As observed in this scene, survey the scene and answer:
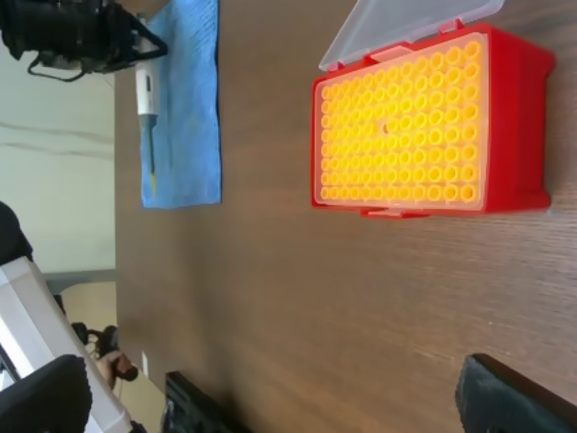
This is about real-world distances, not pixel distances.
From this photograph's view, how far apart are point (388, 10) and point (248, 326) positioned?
33.7cm

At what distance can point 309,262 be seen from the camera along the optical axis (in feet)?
1.274

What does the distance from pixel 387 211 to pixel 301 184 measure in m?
0.160

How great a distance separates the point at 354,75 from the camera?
259 mm

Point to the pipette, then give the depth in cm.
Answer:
[147, 109], 68.7 cm

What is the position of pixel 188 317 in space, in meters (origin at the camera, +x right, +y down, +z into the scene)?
(-0.144, 0.144, 0.618)

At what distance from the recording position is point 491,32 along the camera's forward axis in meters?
0.191

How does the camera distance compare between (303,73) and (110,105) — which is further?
(110,105)

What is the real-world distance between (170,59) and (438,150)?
0.533 meters

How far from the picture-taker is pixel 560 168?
0.223 meters

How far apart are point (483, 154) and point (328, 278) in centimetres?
19.6

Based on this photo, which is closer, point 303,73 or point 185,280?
point 303,73

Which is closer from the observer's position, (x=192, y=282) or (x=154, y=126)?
(x=192, y=282)

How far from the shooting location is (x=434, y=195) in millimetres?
217

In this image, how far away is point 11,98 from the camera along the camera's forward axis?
1.521 metres

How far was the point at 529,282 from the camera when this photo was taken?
236 millimetres

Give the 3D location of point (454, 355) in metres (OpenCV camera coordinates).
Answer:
(0.103, 0.086, 0.273)

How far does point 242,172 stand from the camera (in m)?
0.481
